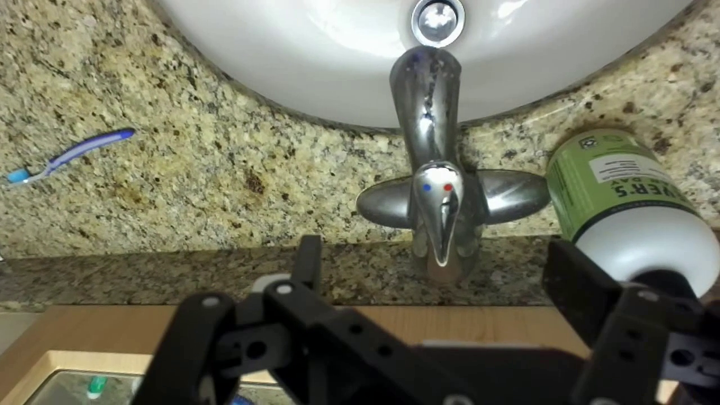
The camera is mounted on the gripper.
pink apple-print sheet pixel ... Can't see any pink apple-print sheet
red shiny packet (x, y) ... Not in the image
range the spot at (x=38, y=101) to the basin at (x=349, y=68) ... 29.7 cm
